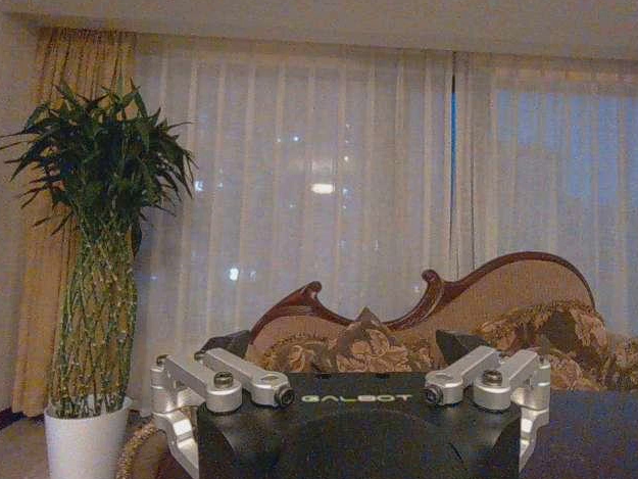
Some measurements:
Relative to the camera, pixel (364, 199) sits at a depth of 2.57m.
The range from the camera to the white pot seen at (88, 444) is 1.64m.
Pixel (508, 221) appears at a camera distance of 2.61m.
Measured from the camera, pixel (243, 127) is 2.58m away.
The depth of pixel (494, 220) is 2.61m.
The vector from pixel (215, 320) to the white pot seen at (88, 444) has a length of 0.99m.
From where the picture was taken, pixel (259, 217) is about 2.56m away.
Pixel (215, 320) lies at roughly 2.52m from the camera.
